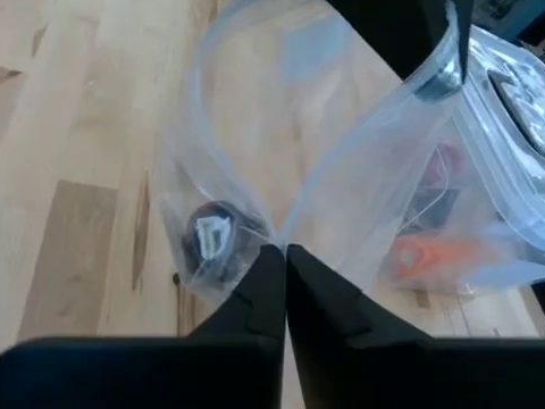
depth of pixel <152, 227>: 28.5cm
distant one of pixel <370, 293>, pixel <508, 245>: Pixel <370, 293>
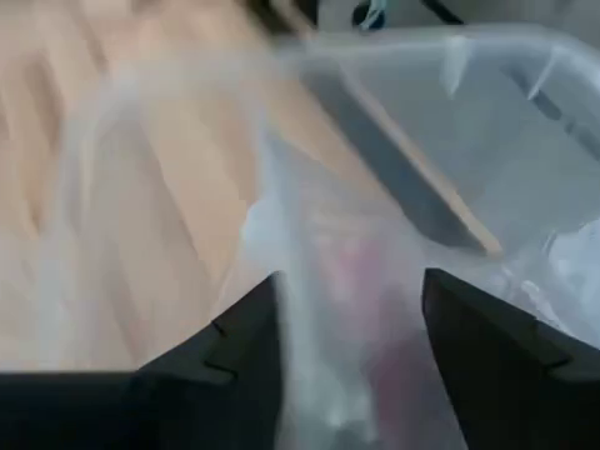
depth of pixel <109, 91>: 32.9cm
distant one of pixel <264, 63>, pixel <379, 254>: Pixel <264, 63>
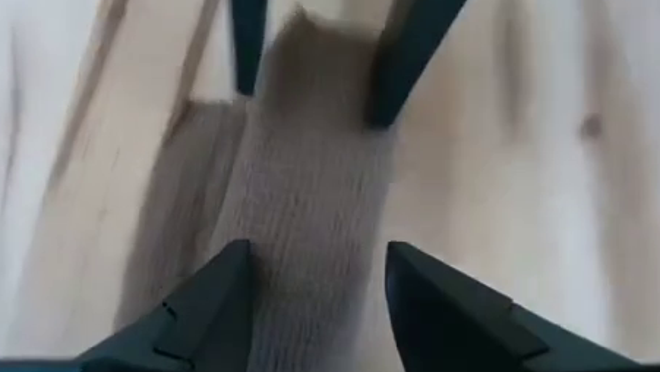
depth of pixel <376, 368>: 14.4cm
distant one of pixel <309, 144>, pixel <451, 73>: Pixel <451, 73>
